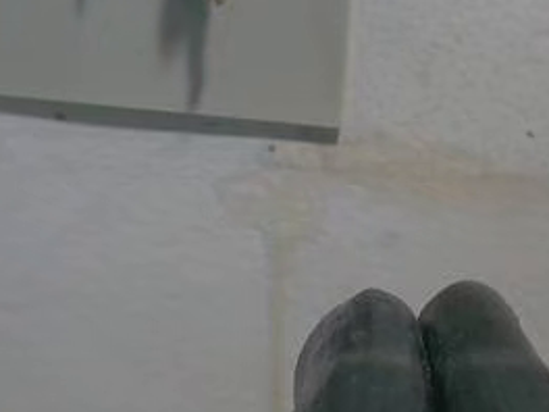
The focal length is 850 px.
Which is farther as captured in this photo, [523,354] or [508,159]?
[508,159]

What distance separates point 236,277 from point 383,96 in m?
0.132

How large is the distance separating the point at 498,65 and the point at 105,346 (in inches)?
10.90

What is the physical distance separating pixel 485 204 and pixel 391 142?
0.061 m

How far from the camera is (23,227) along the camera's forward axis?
49.3 cm

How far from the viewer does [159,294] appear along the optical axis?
19.41 inches

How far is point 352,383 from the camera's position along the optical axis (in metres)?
0.071

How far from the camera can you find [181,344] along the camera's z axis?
50.1cm

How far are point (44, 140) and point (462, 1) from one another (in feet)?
0.769

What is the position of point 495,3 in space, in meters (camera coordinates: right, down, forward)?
(0.111, -0.100, 0.422)

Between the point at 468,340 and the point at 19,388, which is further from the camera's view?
the point at 19,388

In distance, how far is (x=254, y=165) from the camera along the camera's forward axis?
46.1 centimetres

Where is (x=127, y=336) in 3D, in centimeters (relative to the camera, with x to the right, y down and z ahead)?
(-8.7, 7.8, 50.4)

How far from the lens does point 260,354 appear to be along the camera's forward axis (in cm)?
49.5

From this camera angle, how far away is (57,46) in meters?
0.456

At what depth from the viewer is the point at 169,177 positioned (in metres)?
0.471

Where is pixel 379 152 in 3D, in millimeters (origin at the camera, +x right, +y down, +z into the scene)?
(56, -28, 451)

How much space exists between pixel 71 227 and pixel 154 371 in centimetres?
9.9

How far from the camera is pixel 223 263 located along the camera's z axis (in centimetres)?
48.1
